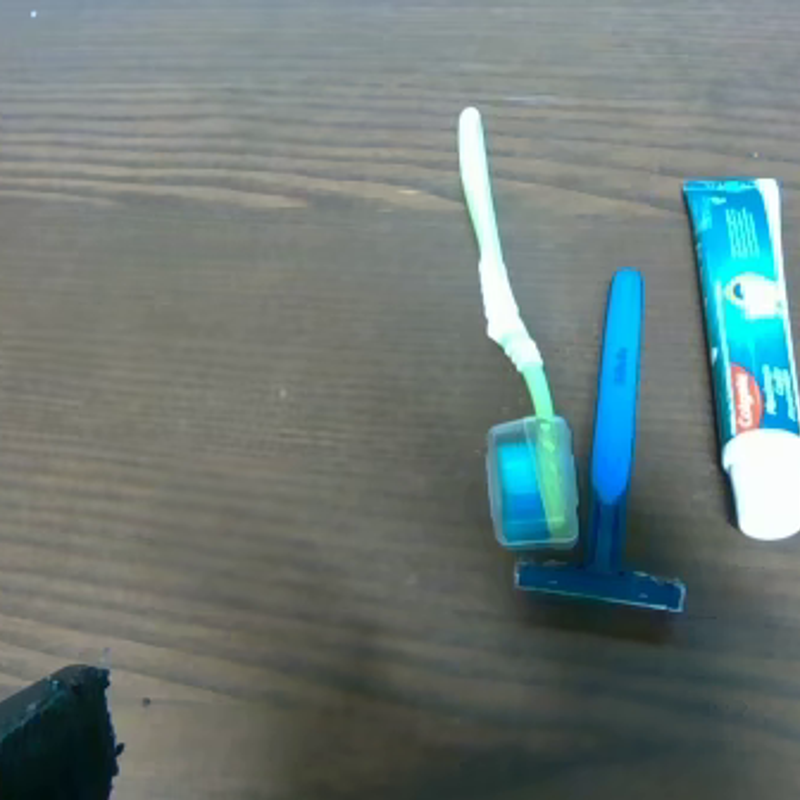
Tell me whether the jaws would still fall short of the toothpaste tube located at (732, 203) once pushed 27 centimetres along their axis. Answer yes or no. No
Does the toothbrush located at (503, 322) lie closer than 36 centimetres to the tips of the claw? Answer yes or no. Yes
What is the current distance between the fingertips and the blue razor located at (598, 582)? Answer in a sentence. The blue razor located at (598, 582) is located 10.5 centimetres from the end effector's fingertips.
Check whether the toothpaste tube located at (732, 203) lies right of the TCP. Answer yes or no. Yes
Relative to the claw's center line in the wrist camera, how far up or down is the toothpaste tube located at (732, 203)? Answer in a sentence. Seen from the wrist camera, the toothpaste tube located at (732, 203) sits off the gripper axis vertically, at 2.7 centimetres up.
